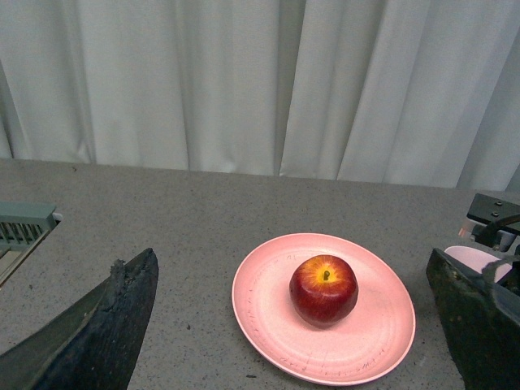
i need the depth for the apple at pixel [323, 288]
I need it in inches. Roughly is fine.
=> 14 inches
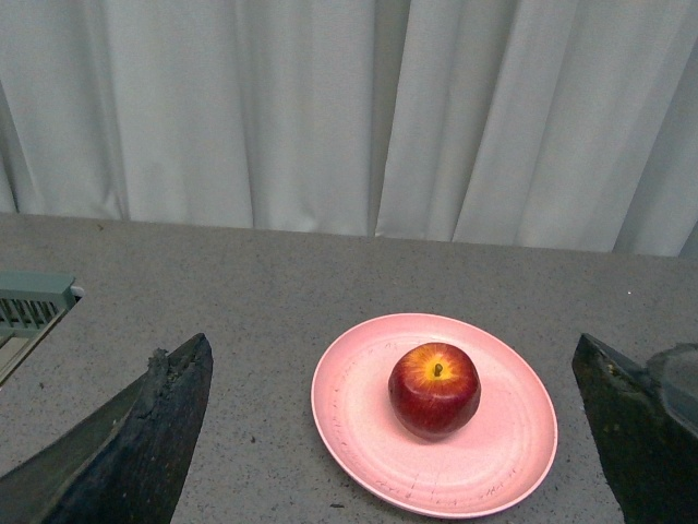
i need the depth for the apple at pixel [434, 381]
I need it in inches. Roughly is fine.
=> 14 inches
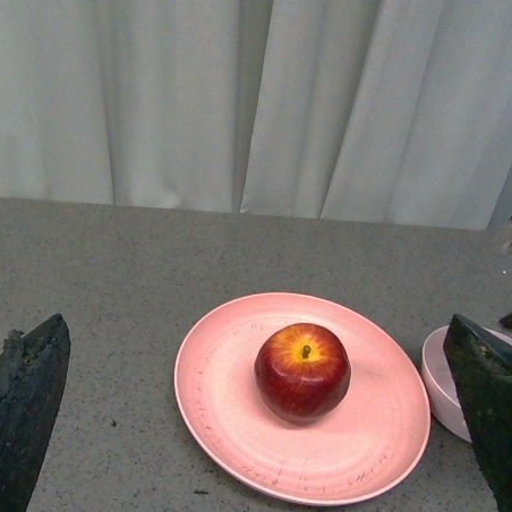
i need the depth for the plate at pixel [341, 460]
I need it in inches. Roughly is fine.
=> 15 inches
